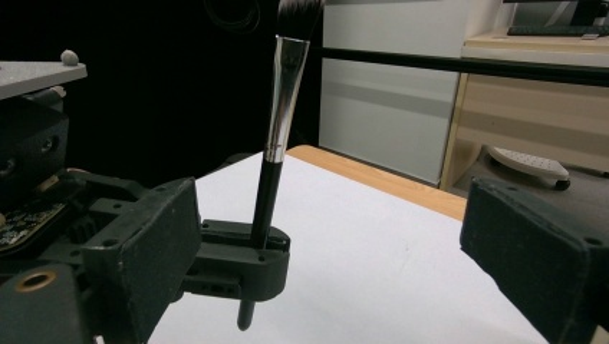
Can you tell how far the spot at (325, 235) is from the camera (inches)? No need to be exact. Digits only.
16
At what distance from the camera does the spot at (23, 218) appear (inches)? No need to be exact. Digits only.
5
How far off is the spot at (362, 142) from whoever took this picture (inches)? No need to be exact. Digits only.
70
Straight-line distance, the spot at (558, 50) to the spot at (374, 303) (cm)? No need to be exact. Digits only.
119
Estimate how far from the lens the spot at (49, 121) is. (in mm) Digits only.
131
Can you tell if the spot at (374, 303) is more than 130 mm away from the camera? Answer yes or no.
Yes.
